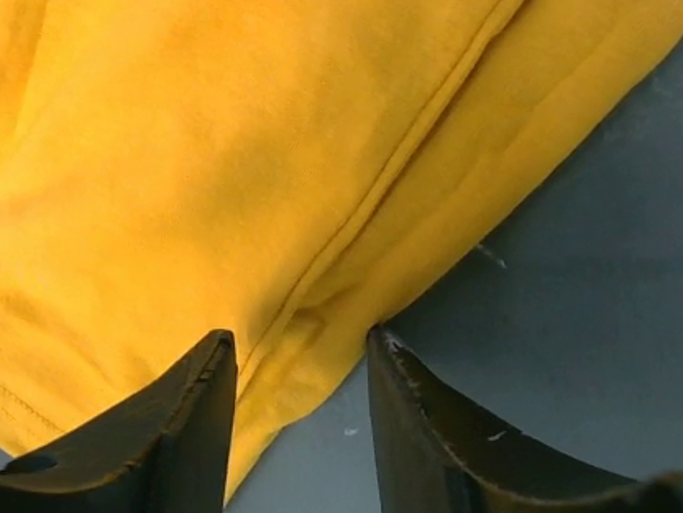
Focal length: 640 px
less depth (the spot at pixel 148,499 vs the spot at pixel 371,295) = The spot at pixel 148,499
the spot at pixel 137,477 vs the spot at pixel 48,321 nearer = The spot at pixel 137,477
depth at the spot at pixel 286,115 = 13.4 centimeters
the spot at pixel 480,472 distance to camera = 6.9 centimeters
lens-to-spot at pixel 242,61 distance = 13.6 centimeters
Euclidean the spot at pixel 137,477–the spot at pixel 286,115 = 8.6 centimeters
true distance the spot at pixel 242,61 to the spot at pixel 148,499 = 9.6 centimeters
